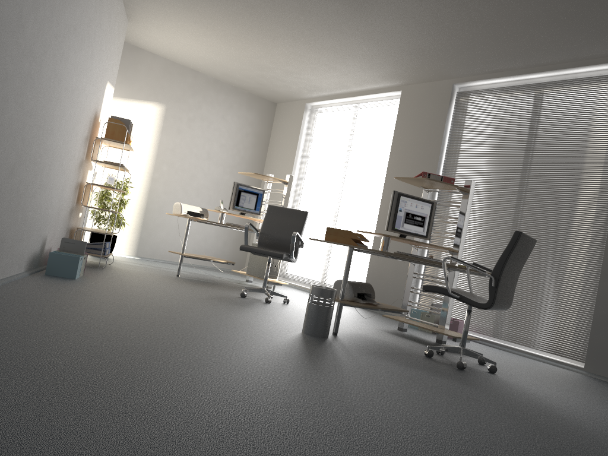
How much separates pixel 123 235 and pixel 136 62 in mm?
2493

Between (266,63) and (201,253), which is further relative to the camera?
(201,253)

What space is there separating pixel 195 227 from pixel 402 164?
11.5 ft

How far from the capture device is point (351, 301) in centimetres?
435

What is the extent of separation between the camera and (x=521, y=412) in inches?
111

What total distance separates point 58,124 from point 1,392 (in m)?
3.12

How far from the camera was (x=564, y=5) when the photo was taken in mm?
4300

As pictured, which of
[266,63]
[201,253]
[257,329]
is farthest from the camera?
[201,253]

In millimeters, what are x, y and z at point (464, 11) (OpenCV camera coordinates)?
(1436, -1942, 4724)

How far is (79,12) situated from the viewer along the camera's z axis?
4.28 metres

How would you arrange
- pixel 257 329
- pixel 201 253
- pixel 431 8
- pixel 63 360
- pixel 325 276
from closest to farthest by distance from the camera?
pixel 63 360
pixel 257 329
pixel 431 8
pixel 325 276
pixel 201 253

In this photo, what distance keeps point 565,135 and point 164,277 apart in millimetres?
4532

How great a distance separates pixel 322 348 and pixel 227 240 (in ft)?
17.8

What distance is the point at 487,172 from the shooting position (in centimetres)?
590

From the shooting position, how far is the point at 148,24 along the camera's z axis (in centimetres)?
656

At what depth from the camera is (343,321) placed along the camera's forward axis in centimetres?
517

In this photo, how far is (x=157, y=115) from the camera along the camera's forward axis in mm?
7791

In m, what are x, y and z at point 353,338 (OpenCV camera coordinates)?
(0.40, 0.89, 4.25)

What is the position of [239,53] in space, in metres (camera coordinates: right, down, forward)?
(-0.85, -2.31, 6.98)

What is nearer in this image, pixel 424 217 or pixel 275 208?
pixel 424 217

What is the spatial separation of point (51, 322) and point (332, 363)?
5.21 feet

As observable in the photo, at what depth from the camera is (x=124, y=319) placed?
10.7 feet

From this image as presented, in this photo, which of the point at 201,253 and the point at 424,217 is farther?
the point at 201,253
